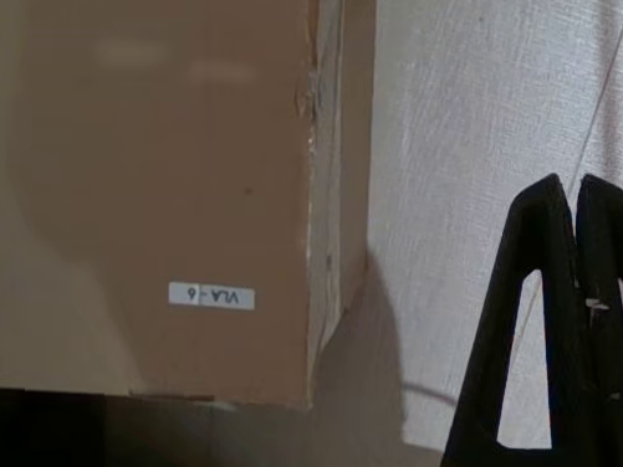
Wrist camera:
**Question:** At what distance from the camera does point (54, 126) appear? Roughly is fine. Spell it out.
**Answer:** Thirty-nine centimetres.

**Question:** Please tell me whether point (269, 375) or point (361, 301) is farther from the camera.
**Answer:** Point (361, 301).

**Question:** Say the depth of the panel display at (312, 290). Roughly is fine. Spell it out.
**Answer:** No panel display in view.

